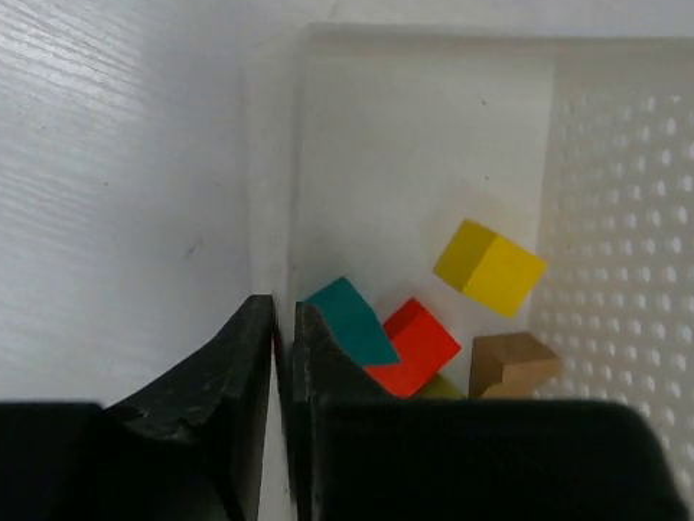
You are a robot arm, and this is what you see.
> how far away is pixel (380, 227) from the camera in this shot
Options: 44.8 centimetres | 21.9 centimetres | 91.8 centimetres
21.9 centimetres
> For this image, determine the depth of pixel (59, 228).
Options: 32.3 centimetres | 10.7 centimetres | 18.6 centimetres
18.6 centimetres
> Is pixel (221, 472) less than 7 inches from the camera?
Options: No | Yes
Yes
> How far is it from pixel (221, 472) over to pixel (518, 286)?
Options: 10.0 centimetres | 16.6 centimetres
16.6 centimetres
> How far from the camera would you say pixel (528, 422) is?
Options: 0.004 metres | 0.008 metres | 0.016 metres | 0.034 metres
0.034 metres
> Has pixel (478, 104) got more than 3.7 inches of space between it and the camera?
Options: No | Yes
Yes
